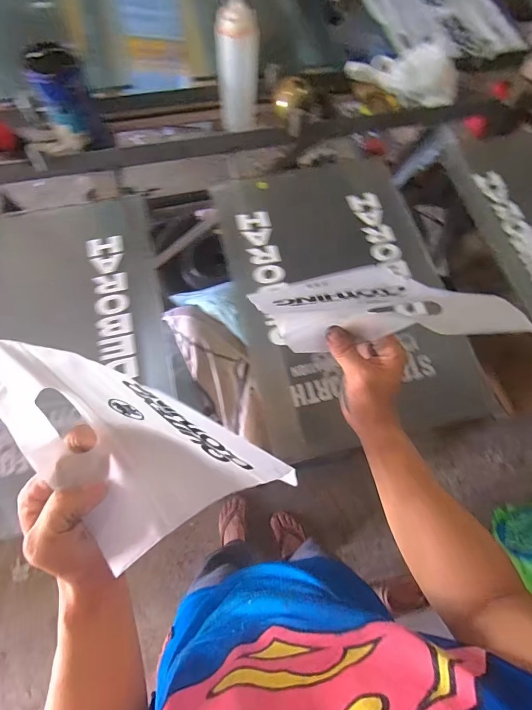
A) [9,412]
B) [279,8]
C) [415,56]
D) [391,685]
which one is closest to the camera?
[391,685]

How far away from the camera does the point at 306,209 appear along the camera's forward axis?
0.81m

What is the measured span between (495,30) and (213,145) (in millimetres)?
864

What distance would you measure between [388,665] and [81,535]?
0.841ft

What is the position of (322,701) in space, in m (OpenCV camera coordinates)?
(0.042, 0.257, 0.265)

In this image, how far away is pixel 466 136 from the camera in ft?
2.70

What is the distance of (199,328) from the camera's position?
85.3cm

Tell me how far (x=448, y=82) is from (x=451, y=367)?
1044 millimetres

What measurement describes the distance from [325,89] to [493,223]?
0.51 meters

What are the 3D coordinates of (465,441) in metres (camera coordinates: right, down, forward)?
(0.824, 0.354, 1.475)

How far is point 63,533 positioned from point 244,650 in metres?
0.24

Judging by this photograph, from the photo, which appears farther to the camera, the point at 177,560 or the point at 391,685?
the point at 177,560

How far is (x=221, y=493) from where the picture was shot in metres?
0.31

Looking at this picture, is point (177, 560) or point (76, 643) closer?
point (76, 643)

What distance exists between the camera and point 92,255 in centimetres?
69.4

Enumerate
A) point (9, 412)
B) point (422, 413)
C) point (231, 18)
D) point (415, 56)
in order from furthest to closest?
point (422, 413) > point (415, 56) > point (231, 18) > point (9, 412)

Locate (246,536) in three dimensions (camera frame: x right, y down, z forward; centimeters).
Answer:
(-7.0, 64.9, 127.9)

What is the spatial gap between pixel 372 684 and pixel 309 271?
749mm

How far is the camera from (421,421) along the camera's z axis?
5.107 feet

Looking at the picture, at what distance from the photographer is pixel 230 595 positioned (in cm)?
56.2

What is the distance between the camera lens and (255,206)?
0.81m

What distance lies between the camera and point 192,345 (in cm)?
83.6

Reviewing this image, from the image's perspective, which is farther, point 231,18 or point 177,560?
point 177,560
